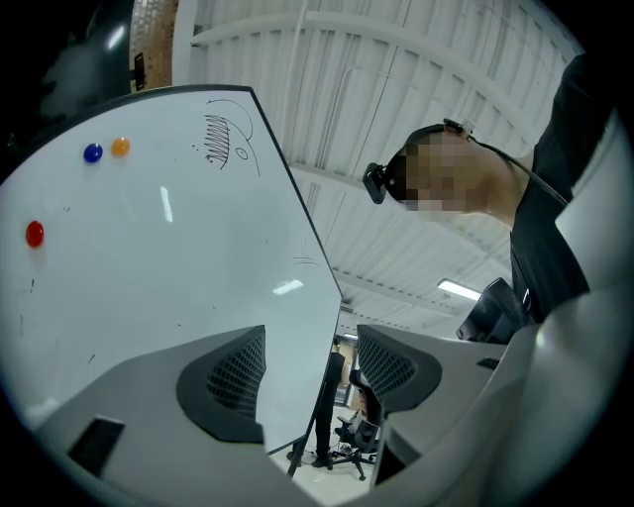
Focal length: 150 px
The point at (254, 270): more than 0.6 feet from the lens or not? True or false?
True
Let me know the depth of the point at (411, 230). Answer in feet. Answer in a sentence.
The depth of the point at (411, 230) is 5.8 feet.
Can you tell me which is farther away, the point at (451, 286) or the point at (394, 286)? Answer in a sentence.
Depth comparison of the point at (451, 286) and the point at (394, 286): the farther is the point at (394, 286).
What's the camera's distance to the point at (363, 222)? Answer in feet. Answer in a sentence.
The point at (363, 222) is at a depth of 6.2 feet.
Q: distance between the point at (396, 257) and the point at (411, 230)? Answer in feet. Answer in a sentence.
The distance separating the point at (396, 257) and the point at (411, 230) is roughly 1.9 feet.
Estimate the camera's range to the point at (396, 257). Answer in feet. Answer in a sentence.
From the lens, the point at (396, 257) is about 7.2 feet away.
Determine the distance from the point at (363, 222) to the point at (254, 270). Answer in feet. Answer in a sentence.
The vector from the point at (363, 222) to the point at (254, 270) has a length of 5.9 feet.
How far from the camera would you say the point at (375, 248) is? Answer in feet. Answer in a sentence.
The camera sees the point at (375, 248) at a depth of 7.1 feet.
